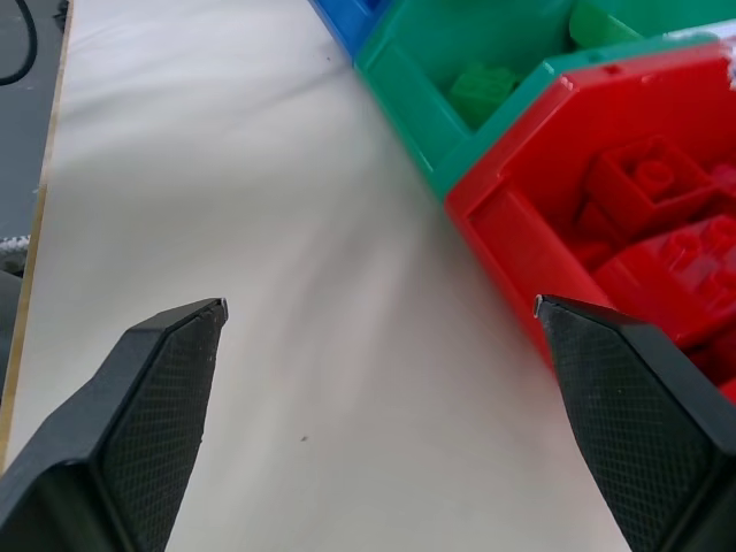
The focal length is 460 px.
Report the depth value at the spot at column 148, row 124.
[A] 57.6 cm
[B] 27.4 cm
[B]
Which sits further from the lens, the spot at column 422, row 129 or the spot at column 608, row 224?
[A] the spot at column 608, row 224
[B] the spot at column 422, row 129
[B]
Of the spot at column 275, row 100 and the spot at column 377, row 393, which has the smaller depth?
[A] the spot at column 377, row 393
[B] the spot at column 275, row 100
[A]
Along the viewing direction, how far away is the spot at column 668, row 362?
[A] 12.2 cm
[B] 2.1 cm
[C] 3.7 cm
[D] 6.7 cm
[D]
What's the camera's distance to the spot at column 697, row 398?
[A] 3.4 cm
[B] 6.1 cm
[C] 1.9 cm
[B]
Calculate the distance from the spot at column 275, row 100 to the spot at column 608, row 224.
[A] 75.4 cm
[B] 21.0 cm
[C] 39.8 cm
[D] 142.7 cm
[B]
